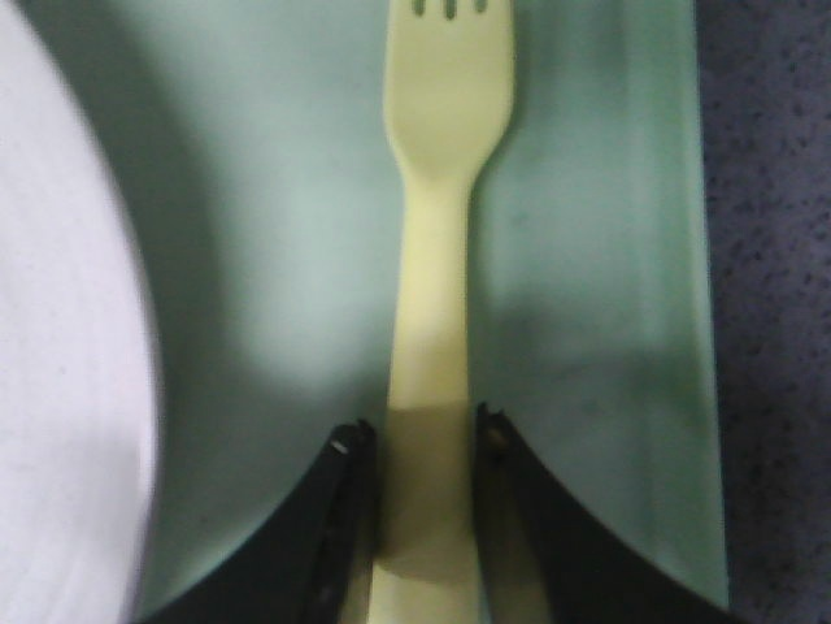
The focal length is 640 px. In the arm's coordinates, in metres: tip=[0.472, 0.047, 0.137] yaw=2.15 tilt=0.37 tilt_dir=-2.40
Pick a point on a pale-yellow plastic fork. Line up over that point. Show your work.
Pale-yellow plastic fork: at (448, 91)
Where the gripper would land: (427, 472)
Error right in the picture ~ 0.005 m
Error up in the picture ~ 0.072 m
Picture right, in the arm's axes = (cos(yaw), sin(yaw)) = (cos(2.15), sin(2.15)) = (-0.547, 0.837)
Picture up, in the arm's axes = (-sin(yaw), cos(yaw)) = (-0.837, -0.547)
Move = error right * picture right + error up * picture up = 0.005 * (-0.547, 0.837) + 0.072 * (-0.837, -0.547) = (-0.063, -0.035) m
Goal = tip + move = (0.472, 0.047) + (-0.063, -0.035) = (0.409, 0.012) m
Length of the move = sqrt((-0.063)**2 + (-0.035)**2) = 0.072 m
Already lined up (within 0.02 m)? 0.072 >= 0.02, so no
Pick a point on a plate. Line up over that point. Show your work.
Plate: at (75, 338)
Where the gripper would land: (427, 472)
Error right in the picture ~ -0.067 m
Error up in the picture ~ 0.025 m
Picture right, in the arm's axes = (cos(yaw), sin(yaw)) = (cos(2.15), sin(2.15)) = (-0.547, 0.837)
Picture up, in the arm's axes = (-sin(yaw), cos(yaw)) = (-0.837, -0.547)
Move = error right * picture right + error up * picture up = -0.067 * (-0.547, 0.837) + 0.025 * (-0.837, -0.547) = (0.016, -0.070) m
Goal = tip + move = (0.472, 0.047) + (0.016, -0.070) = (0.488, -0.023) m
Length of the move = sqrt(0.016**2 + (-0.070)**2) = 0.072 m
Already lined up (within 0.02 m)? 0.072 >= 0.02, so no
